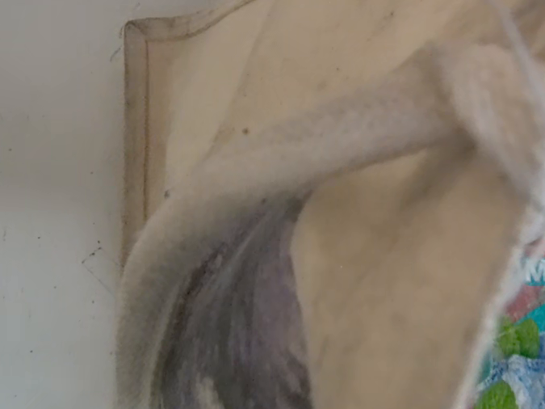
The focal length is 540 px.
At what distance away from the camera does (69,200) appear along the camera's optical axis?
320mm

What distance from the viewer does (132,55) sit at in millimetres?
349

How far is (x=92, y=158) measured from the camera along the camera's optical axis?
1.078 ft

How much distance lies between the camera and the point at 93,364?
0.304 metres

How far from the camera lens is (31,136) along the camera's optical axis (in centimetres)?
32.2

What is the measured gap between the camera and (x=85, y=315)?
12.17 inches

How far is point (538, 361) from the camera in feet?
0.749

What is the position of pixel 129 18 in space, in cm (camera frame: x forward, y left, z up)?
(35.5, 8.6, 11.1)

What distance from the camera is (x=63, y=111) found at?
0.330m

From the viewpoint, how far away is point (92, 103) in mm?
336
